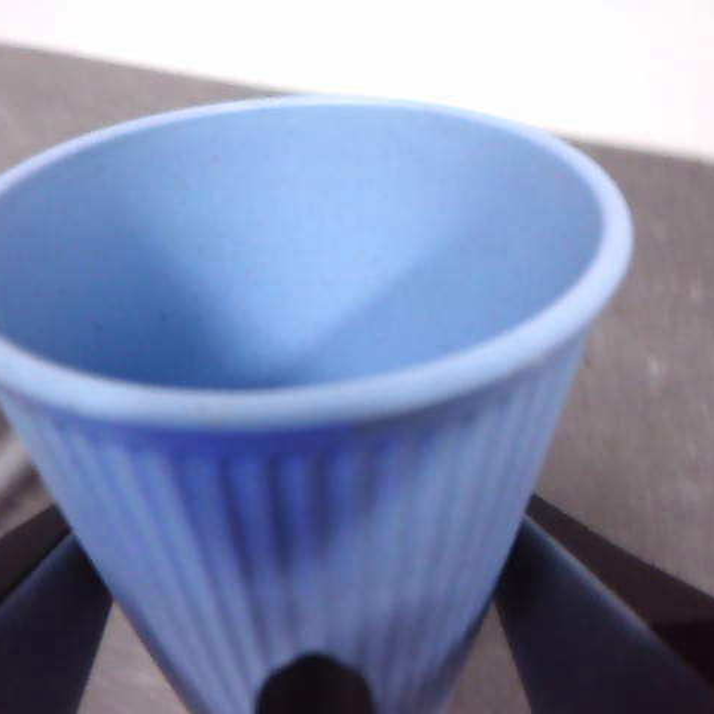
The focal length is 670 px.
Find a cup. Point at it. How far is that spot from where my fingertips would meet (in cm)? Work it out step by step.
Where the fingertips would meet: at (304, 484), depth ~ 13.4 cm
Cup: at (293, 493), depth ~ 5.8 cm
Forward = object depth - fingertip depth = 5.8 - 13.4 = -7.6 cm
Right of the fingertips ~ -0.1 cm
Down from the fingertips ~ -1.4 cm
Straight-line distance = sqrt(forward**2 + right**2 + down**2) = sqrt((-7.6)**2 + (-0.1)**2 + (-1.4)**2) = 7.7 cm
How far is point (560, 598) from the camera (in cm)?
9.6
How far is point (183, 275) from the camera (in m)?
0.115
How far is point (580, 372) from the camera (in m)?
0.411
